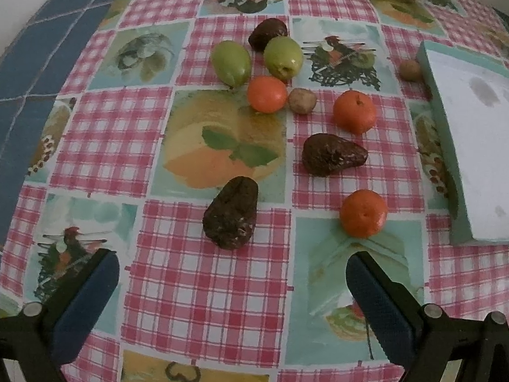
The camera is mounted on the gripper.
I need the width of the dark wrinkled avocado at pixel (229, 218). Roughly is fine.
about 4 cm
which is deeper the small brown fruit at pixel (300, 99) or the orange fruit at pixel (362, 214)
the small brown fruit
